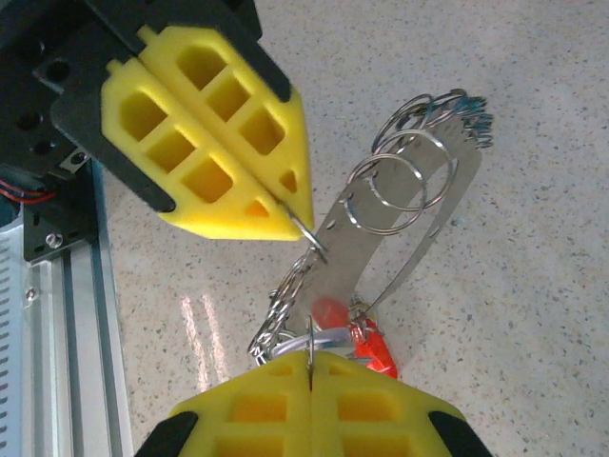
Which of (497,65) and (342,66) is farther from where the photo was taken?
(342,66)

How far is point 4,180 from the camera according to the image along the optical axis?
0.333 m

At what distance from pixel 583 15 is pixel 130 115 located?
420 millimetres

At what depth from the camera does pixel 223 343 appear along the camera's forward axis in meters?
0.283

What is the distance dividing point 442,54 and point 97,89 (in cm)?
34.5

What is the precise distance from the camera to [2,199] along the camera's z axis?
38.9cm

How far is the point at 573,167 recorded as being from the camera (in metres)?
0.284

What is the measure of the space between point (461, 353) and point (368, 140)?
18.8cm

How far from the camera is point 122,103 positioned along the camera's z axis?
0.302 ft

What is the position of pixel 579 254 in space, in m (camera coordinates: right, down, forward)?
(0.191, 0.016, 0.258)

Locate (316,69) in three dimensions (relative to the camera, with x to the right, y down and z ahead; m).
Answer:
(0.011, -0.164, 0.376)

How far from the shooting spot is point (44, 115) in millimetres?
108

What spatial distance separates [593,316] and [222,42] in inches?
10.87

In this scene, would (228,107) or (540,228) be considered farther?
(540,228)

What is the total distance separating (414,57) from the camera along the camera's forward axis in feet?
1.174

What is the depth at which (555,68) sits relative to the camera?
32.2cm

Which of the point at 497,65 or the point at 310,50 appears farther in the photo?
the point at 310,50
